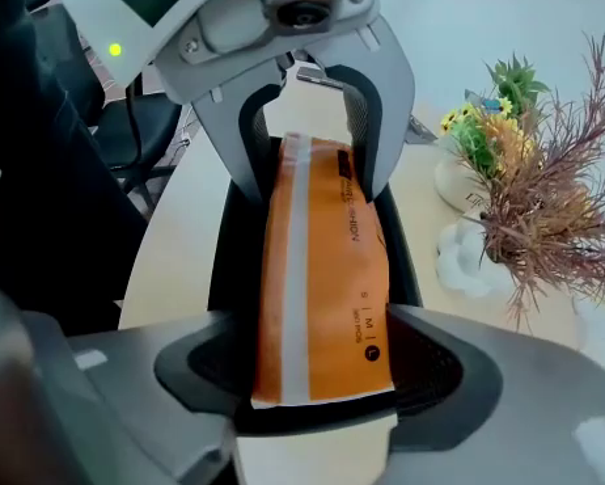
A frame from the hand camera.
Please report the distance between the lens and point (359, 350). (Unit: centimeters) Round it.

roughly 8 cm

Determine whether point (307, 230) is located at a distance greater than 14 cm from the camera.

nope

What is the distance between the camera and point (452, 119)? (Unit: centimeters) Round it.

roughly 22 cm

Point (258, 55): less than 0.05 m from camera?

nope

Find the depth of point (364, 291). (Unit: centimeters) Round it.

roughly 9 cm

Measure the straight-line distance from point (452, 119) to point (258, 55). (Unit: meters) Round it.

roughly 0.32 m

